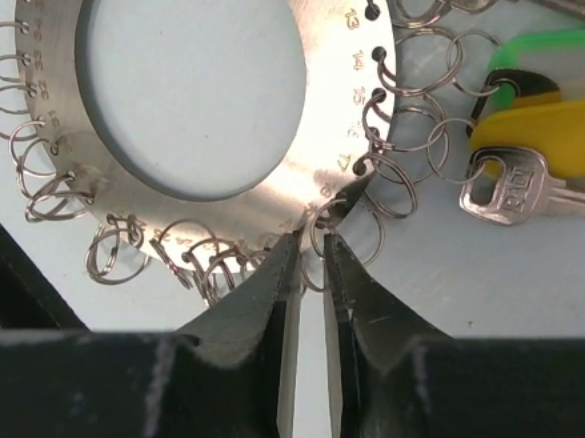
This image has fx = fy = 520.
<question>Is the surface at x=49, y=43 or the surface at x=421, y=326 the nearer one?</question>
<answer>The surface at x=421, y=326</answer>
<question>Estimate the distance between the camera and the surface at x=308, y=316. Answer in mm.</question>
<answer>186 mm</answer>
<question>Is the surface at x=583, y=228 nearer to the camera than the surface at x=61, y=65, or the other way round?</question>
<answer>The surface at x=583, y=228</answer>
<question>Is the surface at x=31, y=220 nearer than 100 mm to the camera or not? Answer yes or no.</question>
<answer>No</answer>
<question>Estimate how far the surface at x=583, y=228 lies from the surface at x=61, y=65 in the physical scene. Answer in mm.</question>
<answer>183 mm</answer>
<question>Measure how far the surface at x=308, y=316 and the surface at x=31, y=220 are from each other. Answer in mm.</question>
<answer>125 mm</answer>
<question>distance camera the surface at x=119, y=228
Answer in mm.</question>
<answer>204 mm</answer>
